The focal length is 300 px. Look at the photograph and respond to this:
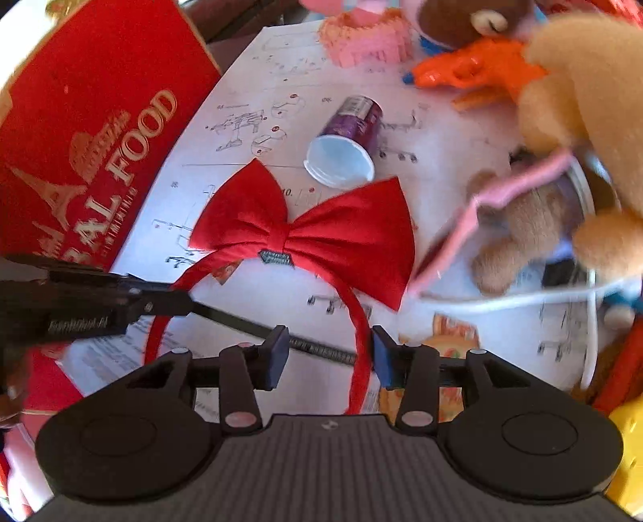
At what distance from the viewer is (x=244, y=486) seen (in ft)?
0.124

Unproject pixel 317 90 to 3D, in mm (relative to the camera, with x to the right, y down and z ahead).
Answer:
(-11, -172, 267)

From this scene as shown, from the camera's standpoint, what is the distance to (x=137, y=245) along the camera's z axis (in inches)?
9.82

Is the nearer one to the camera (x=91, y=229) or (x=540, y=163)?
(x=540, y=163)

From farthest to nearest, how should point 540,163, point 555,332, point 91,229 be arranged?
point 91,229 > point 555,332 > point 540,163

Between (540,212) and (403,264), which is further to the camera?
(403,264)

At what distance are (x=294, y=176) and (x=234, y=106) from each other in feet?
0.492

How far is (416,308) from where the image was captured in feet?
0.557

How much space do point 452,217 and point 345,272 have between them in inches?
3.44

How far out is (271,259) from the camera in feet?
0.650

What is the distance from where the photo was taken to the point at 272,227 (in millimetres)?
189

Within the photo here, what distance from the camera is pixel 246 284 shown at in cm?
20.2

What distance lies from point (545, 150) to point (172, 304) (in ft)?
0.774

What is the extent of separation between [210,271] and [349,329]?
0.345ft

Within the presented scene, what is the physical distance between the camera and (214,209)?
0.207 metres

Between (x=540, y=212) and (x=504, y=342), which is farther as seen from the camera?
(x=504, y=342)

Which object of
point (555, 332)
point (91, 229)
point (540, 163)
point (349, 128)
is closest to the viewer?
point (540, 163)

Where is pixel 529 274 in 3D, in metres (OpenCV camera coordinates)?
(0.124, 0.008, 0.157)

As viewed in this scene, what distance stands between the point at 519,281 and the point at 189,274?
21.9 centimetres

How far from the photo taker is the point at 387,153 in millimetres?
223

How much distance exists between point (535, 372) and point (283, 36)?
0.477 metres

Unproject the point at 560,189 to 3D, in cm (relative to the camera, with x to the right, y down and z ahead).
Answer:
(11.5, -3.6, 11.4)

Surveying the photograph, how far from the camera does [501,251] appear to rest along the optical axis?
0.146m
